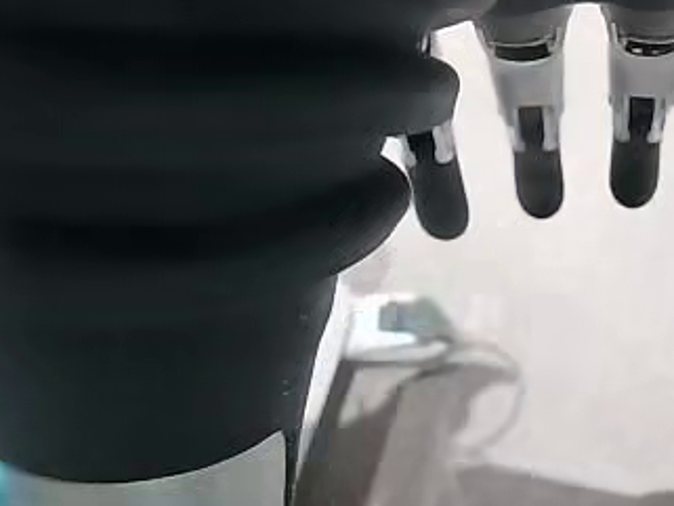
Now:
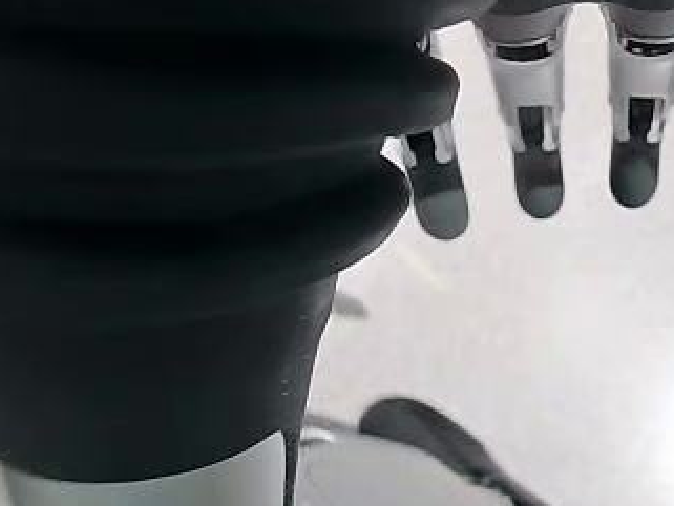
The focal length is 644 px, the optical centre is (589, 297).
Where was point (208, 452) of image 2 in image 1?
on the gripper
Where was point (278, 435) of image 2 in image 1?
on the gripper
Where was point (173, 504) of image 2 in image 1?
on the gripper
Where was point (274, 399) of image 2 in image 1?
on the gripper
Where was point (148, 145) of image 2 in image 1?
on the gripper
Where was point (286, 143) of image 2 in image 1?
on the gripper
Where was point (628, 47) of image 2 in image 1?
on the gripper
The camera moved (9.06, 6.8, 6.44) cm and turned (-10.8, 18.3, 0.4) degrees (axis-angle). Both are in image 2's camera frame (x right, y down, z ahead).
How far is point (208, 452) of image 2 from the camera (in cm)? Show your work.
Same point in image 1: it moves with the camera, so can't triangulate
Depth ≈ 6.0 cm
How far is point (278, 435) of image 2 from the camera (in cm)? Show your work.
Same point in image 1: it moves with the camera, so can't triangulate
Depth ≈ 6.8 cm
